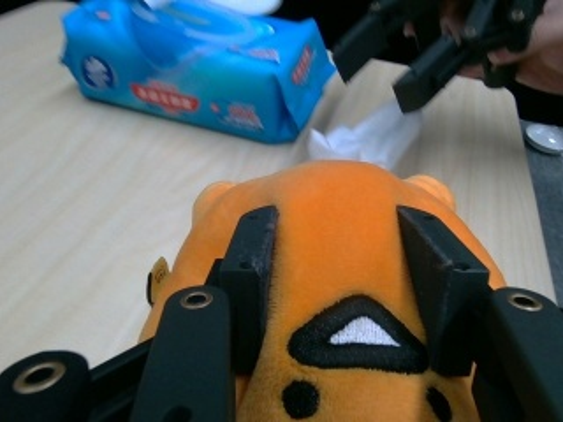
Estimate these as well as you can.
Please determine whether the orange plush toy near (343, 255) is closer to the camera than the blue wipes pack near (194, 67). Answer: Yes
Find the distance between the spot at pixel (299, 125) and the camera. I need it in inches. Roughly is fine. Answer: About 12 inches.
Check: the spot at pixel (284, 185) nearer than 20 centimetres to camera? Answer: Yes
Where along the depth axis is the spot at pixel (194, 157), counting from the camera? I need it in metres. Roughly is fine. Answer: I'd say 0.30 metres.
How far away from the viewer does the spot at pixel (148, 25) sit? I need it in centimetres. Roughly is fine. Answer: Its depth is about 30 centimetres.
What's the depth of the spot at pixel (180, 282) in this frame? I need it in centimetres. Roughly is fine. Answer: The camera is 10 centimetres from the spot at pixel (180, 282).
